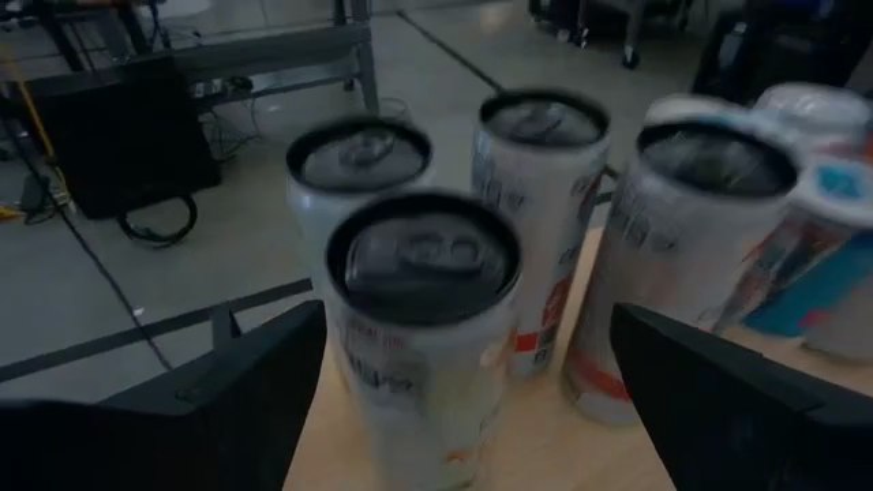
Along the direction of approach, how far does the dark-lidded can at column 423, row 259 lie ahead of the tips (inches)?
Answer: 0.6 inches.
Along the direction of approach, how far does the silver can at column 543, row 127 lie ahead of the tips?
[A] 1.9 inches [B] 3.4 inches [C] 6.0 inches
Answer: [B] 3.4 inches
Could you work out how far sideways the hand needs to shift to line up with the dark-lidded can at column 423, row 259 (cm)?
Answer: Left: 1.4 centimeters.
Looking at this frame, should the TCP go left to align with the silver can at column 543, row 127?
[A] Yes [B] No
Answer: [B] No
